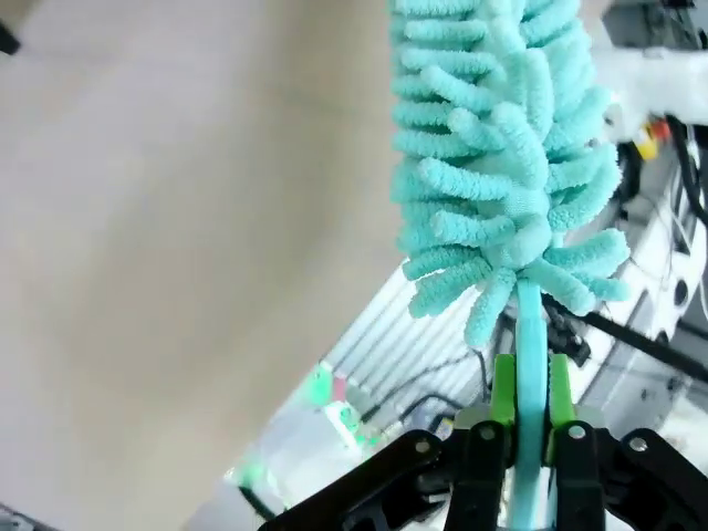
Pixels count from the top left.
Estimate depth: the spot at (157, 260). 264 mm.
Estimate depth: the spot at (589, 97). 124 mm.
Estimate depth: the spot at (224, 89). 258 mm.
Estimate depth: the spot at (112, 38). 195 mm.
